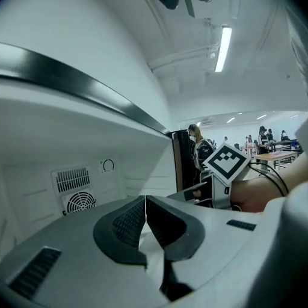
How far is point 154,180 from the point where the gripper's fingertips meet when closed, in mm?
176

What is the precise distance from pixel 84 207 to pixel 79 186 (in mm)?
58

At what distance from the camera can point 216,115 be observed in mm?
2633

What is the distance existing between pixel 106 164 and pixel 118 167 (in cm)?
4.9

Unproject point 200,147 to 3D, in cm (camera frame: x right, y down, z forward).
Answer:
(63.5, -8.6, 119.6)

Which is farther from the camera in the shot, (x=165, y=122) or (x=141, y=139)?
(x=165, y=122)

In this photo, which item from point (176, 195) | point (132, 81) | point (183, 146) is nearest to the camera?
point (176, 195)

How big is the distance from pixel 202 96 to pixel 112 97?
3.535m

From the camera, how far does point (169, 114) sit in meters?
2.542

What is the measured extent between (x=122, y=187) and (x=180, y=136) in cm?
27.6

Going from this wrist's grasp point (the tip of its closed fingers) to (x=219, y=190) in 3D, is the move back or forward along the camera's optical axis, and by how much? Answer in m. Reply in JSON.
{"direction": "forward", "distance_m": 0.024}

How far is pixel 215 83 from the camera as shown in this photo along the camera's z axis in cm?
234.1

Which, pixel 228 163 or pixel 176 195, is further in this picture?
pixel 176 195

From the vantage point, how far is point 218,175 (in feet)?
0.461

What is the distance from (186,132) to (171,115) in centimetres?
299.2

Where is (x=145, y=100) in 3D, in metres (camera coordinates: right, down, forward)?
(-0.088, -0.591, 0.917)

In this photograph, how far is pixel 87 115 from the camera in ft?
0.140

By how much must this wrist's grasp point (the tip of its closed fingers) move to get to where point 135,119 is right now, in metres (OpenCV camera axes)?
(-0.016, -0.088, -0.022)

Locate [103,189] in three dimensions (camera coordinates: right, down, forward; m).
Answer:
(-0.157, 0.113, 0.251)

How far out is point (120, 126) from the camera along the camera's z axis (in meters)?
0.074

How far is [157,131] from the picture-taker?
157 mm

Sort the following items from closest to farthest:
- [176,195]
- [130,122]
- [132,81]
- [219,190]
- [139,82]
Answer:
[130,122] < [219,190] < [176,195] < [132,81] < [139,82]

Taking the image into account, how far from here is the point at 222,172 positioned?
0.139 metres

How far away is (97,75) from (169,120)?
7.318 feet

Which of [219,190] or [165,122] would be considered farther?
[165,122]

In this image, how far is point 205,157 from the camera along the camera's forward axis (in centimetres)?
123.5

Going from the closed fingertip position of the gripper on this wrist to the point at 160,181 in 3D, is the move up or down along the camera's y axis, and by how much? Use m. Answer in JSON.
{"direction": "down", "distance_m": 0.033}
